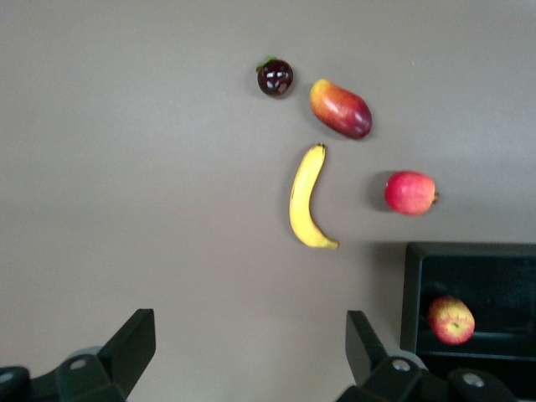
Query: Is the apple at pixel (450, 320) more than 0.03 metres wide, edge to edge?
Result: yep
